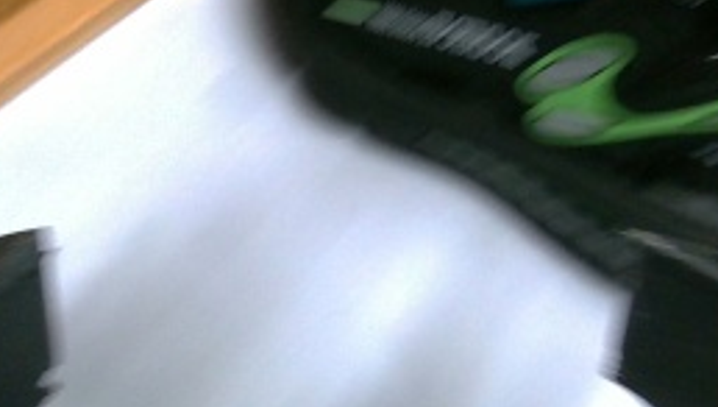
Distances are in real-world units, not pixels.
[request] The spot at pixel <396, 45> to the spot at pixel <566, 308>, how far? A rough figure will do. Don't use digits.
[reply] nine centimetres
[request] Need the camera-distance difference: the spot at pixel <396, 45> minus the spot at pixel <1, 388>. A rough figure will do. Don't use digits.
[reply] eleven centimetres
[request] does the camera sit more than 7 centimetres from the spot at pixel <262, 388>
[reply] yes
